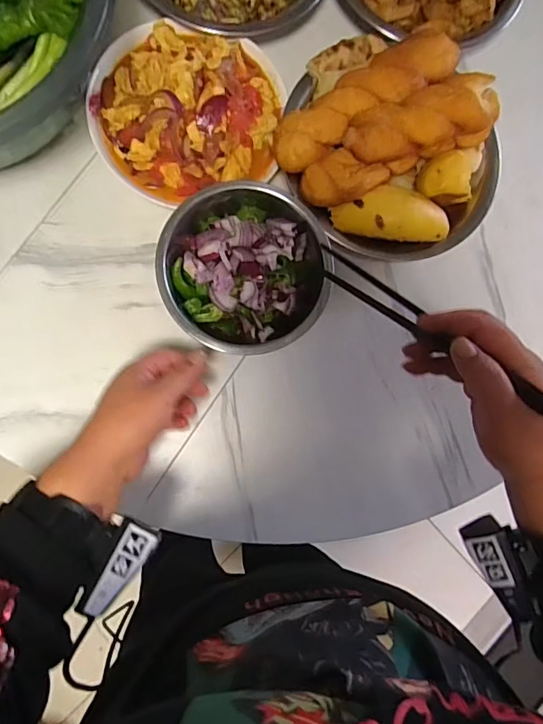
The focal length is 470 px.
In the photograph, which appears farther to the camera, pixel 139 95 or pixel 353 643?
pixel 139 95

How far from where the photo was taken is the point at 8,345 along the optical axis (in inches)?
18.77

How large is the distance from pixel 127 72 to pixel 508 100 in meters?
0.439

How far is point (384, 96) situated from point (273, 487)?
412 millimetres

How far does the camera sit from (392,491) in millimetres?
513

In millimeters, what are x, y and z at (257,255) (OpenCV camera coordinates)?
(-14, -106, 474)

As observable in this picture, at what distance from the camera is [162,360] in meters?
0.431

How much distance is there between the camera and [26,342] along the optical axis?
18.87 inches

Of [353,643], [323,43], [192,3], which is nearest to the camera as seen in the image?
[353,643]

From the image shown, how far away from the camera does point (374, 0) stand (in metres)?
0.526

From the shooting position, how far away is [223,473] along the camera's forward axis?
490mm

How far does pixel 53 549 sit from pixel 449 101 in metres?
0.500

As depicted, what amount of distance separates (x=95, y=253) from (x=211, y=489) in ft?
0.899

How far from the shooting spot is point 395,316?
0.373 metres

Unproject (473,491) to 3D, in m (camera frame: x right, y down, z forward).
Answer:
(0.224, 0.143, 0.522)

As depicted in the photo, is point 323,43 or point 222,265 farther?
point 323,43

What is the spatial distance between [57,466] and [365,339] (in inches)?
13.03

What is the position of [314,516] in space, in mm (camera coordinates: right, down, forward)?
(46, 163, 497)

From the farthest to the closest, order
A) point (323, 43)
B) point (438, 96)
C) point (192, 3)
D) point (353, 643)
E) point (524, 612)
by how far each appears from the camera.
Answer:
point (323, 43)
point (192, 3)
point (438, 96)
point (524, 612)
point (353, 643)

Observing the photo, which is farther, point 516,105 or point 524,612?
point 516,105

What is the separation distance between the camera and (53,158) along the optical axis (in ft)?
1.619

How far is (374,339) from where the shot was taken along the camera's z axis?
20.57 inches

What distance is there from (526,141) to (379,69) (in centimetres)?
22.1
